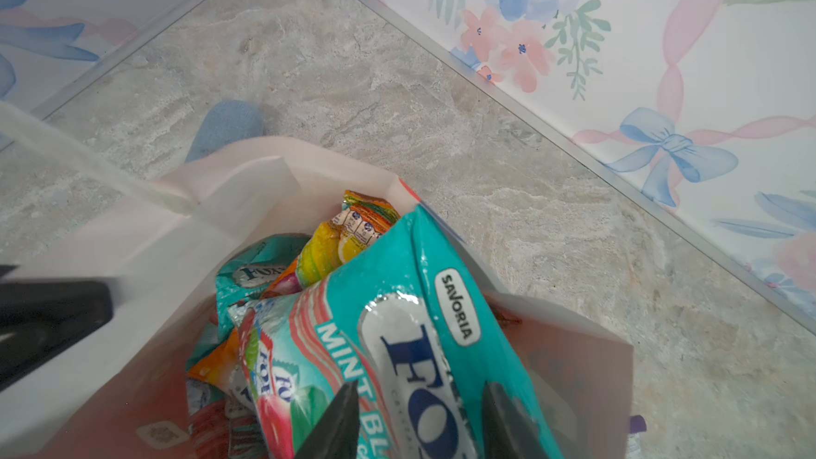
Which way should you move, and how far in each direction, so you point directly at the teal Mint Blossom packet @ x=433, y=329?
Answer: right: 5 mm, up: 13 mm
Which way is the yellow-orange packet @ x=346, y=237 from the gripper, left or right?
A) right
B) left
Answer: B
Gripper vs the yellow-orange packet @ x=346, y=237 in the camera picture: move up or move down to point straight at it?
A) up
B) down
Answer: A
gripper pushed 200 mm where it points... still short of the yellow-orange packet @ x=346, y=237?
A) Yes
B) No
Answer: B
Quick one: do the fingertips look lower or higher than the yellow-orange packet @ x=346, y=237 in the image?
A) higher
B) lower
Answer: B
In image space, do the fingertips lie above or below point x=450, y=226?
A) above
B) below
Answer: B
